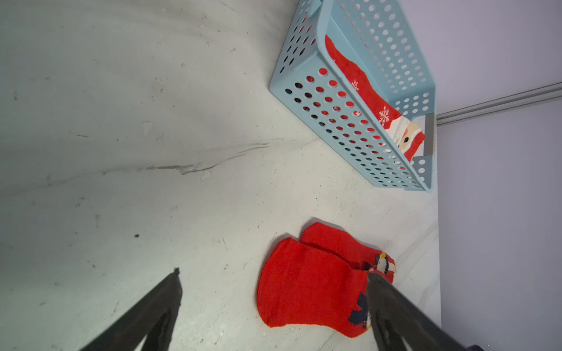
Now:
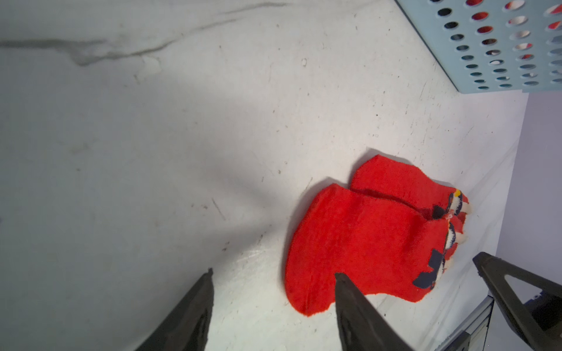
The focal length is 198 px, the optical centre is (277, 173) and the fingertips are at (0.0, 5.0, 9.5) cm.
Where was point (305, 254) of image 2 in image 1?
[270, 281]
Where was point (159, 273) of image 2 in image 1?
[191, 276]
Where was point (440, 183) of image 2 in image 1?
[367, 245]
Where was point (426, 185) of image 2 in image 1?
[355, 245]
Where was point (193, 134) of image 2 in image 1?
[219, 204]
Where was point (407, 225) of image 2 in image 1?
[340, 272]
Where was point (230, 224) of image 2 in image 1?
[229, 253]
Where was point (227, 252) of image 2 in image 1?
[226, 271]
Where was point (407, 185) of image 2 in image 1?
[340, 243]
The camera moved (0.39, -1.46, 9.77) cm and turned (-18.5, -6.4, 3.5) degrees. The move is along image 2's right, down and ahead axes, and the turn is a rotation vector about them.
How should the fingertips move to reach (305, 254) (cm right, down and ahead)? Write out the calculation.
In image 1: (270, 281)
Lens distortion: small, but non-square pixels can throw off triangulation
Estimated depth ≈ 12.4 cm
Right of the camera ≈ 1.8 cm
Down from the camera ≈ 4.8 cm
Offset = (right, down, depth) - fingertips = (1.8, 4.8, 12.4) - (0.0, 5.0, 9.5) = (1.8, -0.2, 2.9) cm
Would closing now pinch that exact spot? no
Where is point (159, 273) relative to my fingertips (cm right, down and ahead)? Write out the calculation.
In image 1: (191, 276)
Lens distortion: small
With the camera's turn undone = (191, 276) rotated by (18.5, 6.4, -3.5) degrees = (227, 206)
Disparity in x = 227 - 159 = 68 px
Pixels from centre = 227 - 277 = -50 px
Depth = (focal length × move right - pixels from centre × move ahead) / disparity = (198 × 0.39 - (-50) × 9.77) / 68 = (77.22 - (-488.5)) / 68 = 565.72 / 68 = 8.3 cm
Right of the camera ≈ -4.9 cm
Down from the camera ≈ 3.9 cm
Offset = (right, down, depth) - fingertips = (-4.9, 3.9, 8.3) - (0.0, 5.0, 9.5) = (-4.9, -1.1, -1.2) cm
Would closing now pinch that exact spot? maybe
